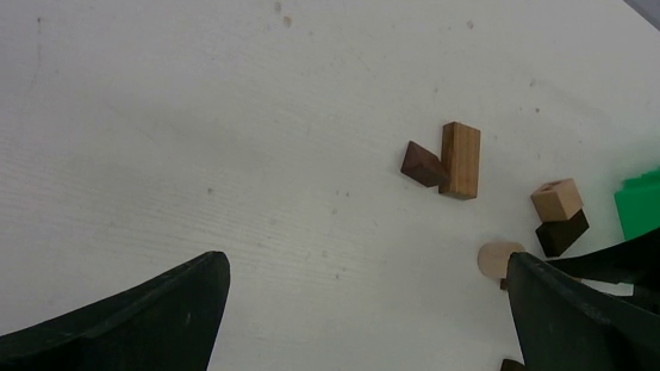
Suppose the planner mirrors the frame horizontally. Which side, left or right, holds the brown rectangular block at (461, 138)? left
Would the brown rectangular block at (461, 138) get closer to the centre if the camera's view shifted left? no
